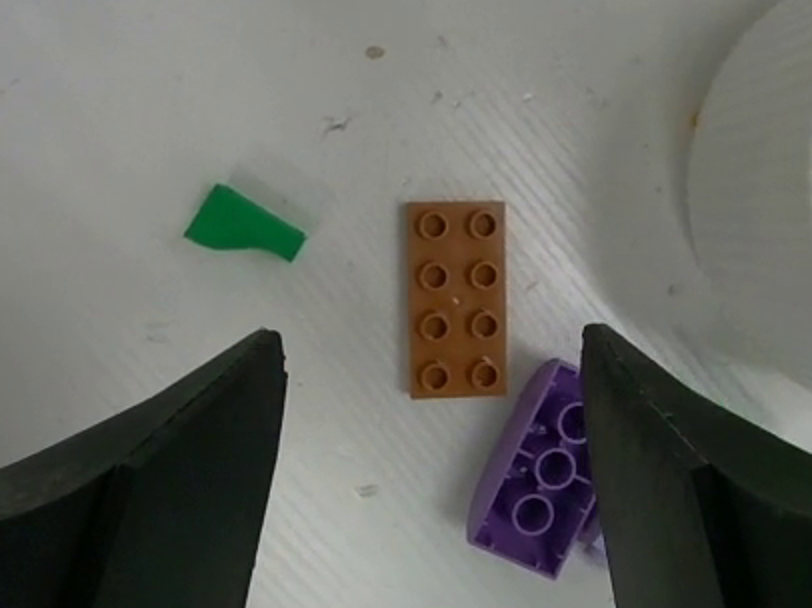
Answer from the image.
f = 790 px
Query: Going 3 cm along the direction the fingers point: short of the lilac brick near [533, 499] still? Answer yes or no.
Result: No.
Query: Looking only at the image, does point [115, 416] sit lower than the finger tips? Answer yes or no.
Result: Yes.
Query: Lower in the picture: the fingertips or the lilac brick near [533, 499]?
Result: The lilac brick near [533, 499].
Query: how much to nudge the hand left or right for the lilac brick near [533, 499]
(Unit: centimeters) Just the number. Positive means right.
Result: +2.8
